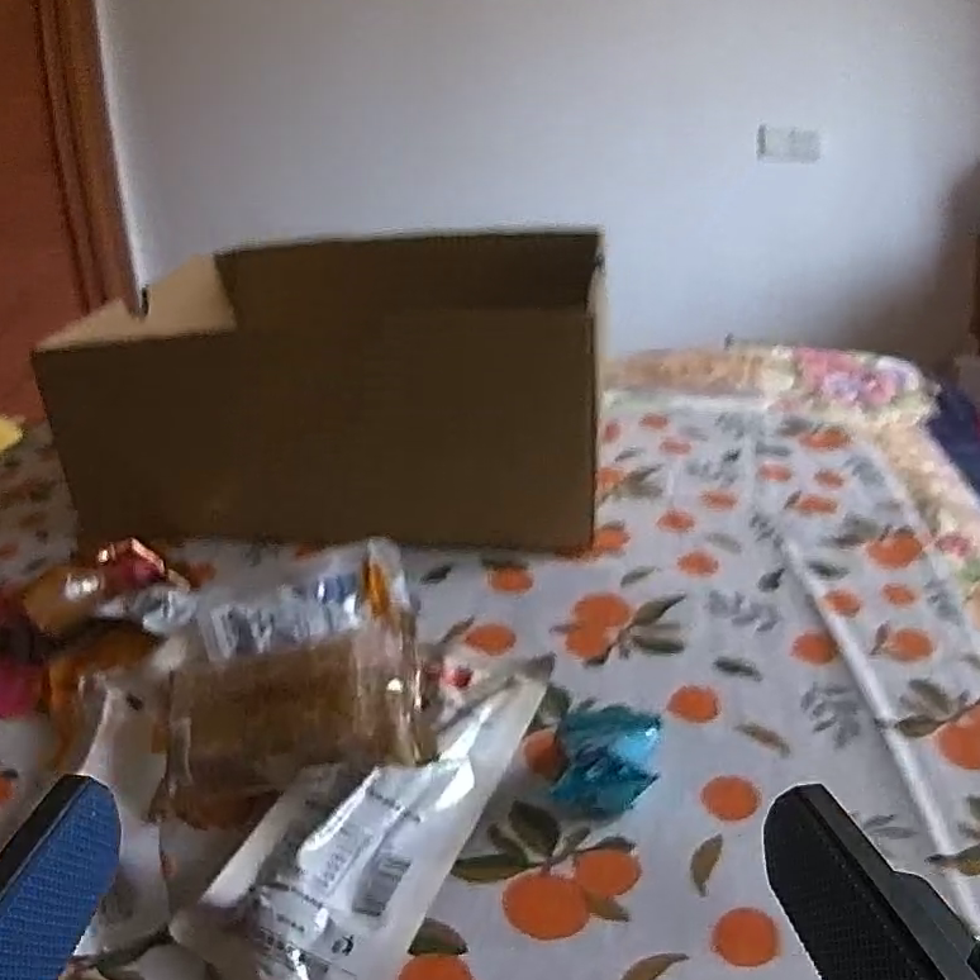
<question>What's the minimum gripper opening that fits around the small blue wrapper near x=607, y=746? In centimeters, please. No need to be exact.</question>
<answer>3</answer>
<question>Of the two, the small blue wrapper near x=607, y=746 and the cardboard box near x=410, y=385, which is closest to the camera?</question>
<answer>small blue wrapper</answer>
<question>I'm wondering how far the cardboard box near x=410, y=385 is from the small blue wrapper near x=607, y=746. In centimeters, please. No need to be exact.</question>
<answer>19</answer>
